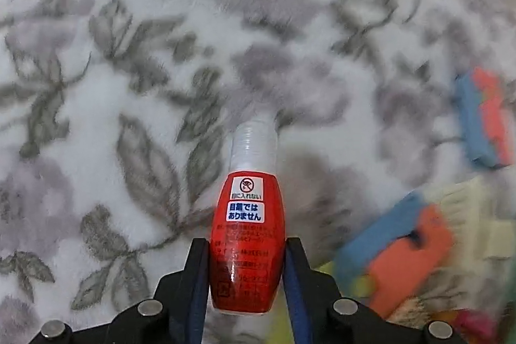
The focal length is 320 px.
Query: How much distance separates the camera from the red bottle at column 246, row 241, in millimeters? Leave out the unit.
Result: 108
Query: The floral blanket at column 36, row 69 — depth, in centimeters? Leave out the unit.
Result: 15.0
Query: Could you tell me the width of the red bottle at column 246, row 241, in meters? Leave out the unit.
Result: 0.025
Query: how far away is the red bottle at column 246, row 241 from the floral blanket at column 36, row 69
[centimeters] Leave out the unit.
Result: 15.0
